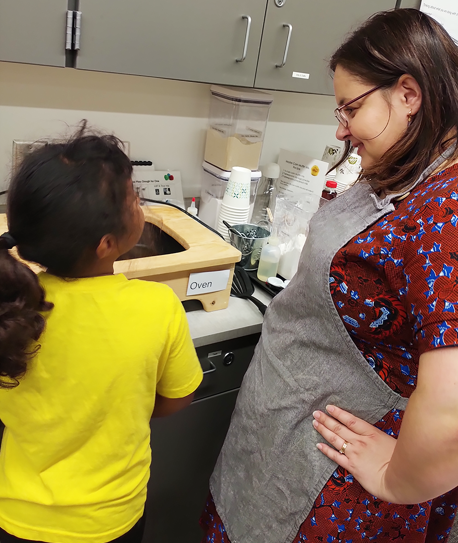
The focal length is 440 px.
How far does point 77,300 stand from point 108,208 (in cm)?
13

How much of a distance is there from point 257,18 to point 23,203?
833 millimetres

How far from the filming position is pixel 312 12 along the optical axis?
1197 millimetres

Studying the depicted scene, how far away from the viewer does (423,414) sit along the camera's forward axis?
56cm

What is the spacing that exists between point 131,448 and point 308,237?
48 cm

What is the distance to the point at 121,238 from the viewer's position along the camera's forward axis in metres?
0.64

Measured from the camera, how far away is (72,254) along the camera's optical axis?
599 mm

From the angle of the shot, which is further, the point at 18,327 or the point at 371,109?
the point at 371,109

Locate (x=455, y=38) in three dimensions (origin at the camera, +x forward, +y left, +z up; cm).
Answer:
(160, -82, 84)

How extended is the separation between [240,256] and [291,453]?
0.46 m

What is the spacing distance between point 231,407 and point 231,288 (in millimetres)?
327

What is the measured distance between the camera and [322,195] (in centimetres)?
171

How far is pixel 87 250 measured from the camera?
2.00 ft

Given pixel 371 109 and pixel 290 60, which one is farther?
pixel 290 60

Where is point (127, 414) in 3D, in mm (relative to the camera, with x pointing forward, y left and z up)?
(682, 155, -218)

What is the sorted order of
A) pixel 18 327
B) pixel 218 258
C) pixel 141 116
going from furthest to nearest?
pixel 141 116, pixel 218 258, pixel 18 327

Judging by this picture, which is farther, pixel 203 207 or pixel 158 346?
pixel 203 207

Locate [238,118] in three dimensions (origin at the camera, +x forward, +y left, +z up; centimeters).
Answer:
(149, -3, 51)

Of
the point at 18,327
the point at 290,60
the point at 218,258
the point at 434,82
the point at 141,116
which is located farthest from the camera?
the point at 141,116

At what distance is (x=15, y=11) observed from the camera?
84cm

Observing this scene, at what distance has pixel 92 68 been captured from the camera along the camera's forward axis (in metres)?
0.95

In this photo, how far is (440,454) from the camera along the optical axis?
1.87 feet

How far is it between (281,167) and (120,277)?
1217mm
